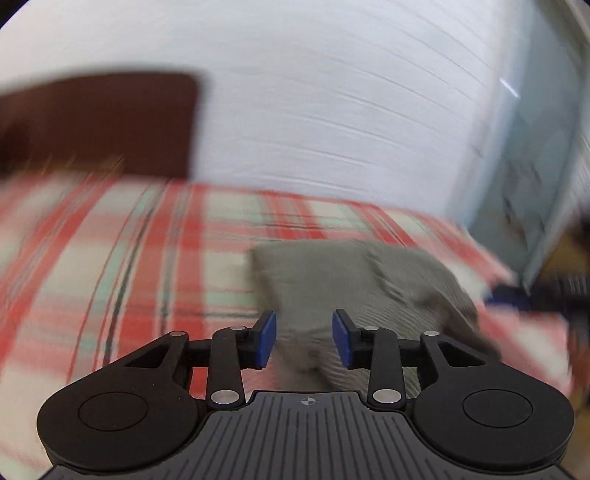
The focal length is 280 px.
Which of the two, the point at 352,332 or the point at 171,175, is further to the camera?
the point at 171,175

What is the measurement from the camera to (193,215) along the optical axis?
425 mm

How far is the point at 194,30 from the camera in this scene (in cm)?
39.7

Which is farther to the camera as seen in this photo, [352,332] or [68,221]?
[68,221]

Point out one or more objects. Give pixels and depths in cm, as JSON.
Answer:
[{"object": "white wall", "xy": [332, 92], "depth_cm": 55.6}]

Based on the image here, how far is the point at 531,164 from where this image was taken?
0.815 metres

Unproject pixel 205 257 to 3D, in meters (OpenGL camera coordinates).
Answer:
(-0.129, -0.010, -0.342)

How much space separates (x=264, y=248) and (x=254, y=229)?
152 millimetres

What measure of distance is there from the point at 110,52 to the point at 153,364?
25.44 inches

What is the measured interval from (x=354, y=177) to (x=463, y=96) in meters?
0.439

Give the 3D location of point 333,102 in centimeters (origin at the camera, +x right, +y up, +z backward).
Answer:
(6.3, 33.8, -57.0)

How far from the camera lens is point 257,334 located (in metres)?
0.106

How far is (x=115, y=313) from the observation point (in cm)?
21.9

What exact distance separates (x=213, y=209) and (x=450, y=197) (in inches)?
29.02

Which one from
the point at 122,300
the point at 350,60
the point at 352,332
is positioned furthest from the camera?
the point at 350,60

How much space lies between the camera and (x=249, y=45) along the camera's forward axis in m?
0.452

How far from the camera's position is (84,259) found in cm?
26.2

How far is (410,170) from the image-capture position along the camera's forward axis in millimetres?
720
